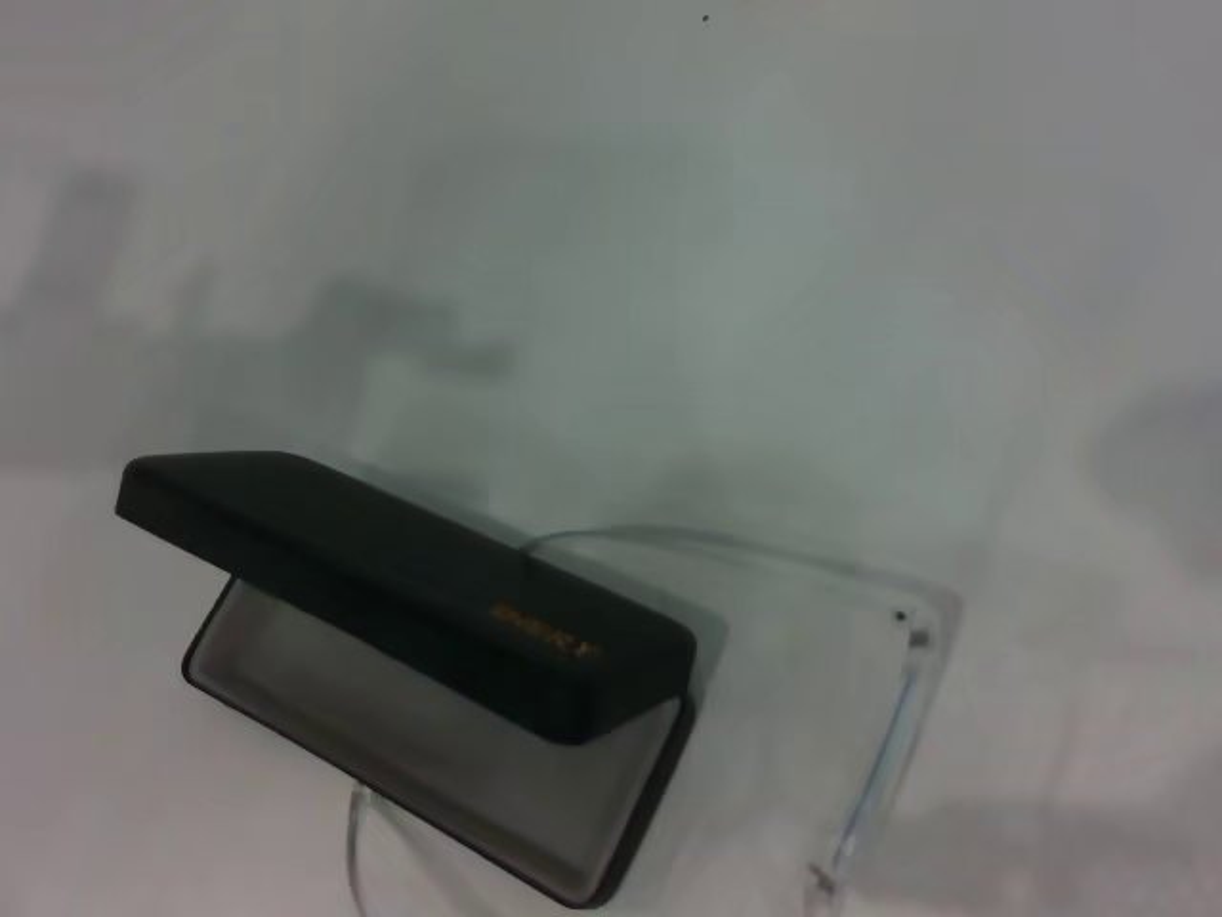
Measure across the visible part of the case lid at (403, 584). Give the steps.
Physical span ≈ 16.8 cm
Edges: (133, 462), (661, 702)
Span in pixels = √((661 − 133)² + (702 − 462)²) = 580 px
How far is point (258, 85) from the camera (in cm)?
49.3
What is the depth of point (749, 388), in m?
0.373
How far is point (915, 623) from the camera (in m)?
0.331
